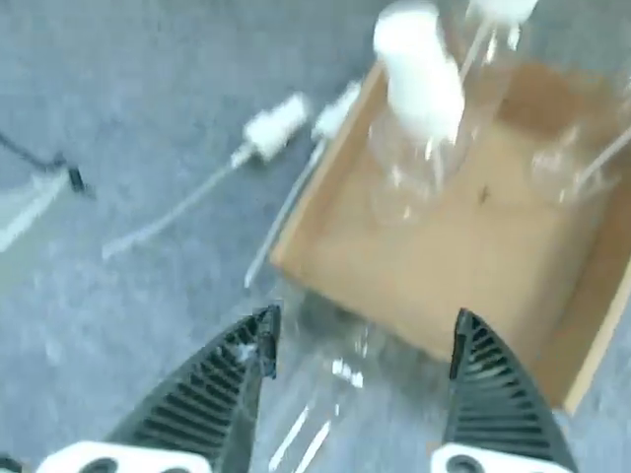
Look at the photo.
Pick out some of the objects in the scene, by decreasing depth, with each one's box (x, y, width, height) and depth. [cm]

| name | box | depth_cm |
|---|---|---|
| clear plastic bottle | [250, 323, 136, 150] | 24.0 |
| brown cardboard box | [272, 65, 359, 347] | 23.9 |
| clear plastic bottle | [445, 0, 92, 123] | 17.8 |
| white pump dispenser | [374, 2, 90, 139] | 13.5 |

